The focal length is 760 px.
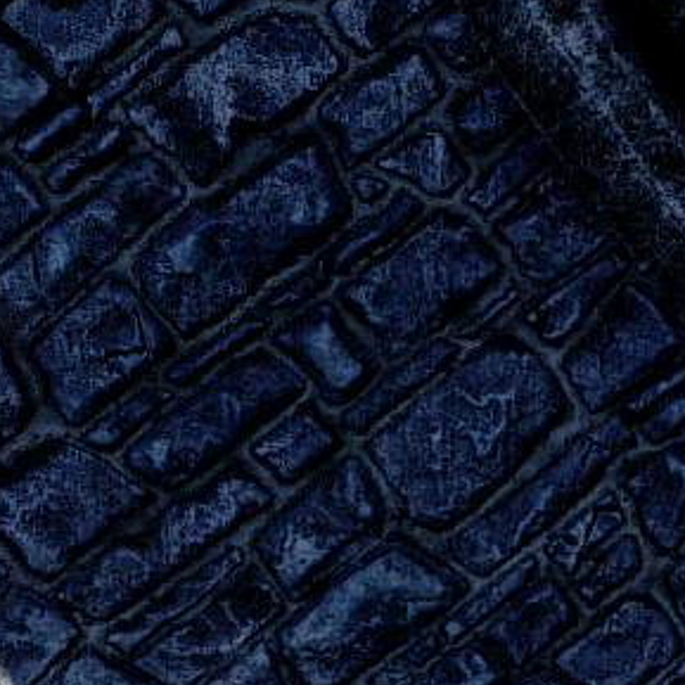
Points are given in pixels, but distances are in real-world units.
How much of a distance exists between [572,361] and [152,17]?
223 cm

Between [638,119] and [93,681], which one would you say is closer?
[638,119]

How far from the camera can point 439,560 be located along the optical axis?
3.38 meters

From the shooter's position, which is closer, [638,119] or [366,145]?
[638,119]

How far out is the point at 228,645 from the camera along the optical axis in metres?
3.47

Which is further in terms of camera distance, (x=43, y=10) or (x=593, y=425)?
(x=43, y=10)

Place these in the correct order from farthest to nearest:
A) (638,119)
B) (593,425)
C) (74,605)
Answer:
(74,605) → (593,425) → (638,119)

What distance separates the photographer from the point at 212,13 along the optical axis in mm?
3505

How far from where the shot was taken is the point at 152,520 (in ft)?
11.5

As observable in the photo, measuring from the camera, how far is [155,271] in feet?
11.5

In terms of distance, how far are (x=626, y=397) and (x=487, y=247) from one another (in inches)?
36.2

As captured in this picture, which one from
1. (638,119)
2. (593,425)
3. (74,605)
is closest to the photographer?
(638,119)

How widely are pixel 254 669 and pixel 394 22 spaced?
2896mm

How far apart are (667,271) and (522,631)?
1778 millimetres

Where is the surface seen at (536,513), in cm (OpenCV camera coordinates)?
(90, 79, 333)

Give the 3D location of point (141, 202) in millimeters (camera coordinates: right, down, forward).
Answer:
(-797, -544, 3525)

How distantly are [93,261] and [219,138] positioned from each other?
2.43ft

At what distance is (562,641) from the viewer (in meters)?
3.31

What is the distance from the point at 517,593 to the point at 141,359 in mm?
1977

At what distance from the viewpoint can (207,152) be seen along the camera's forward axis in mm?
3501

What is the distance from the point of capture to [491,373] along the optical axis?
11.0 feet

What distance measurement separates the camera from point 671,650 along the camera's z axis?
128 inches

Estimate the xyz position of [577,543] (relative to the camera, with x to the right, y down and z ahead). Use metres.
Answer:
(1.09, 0.94, 3.31)
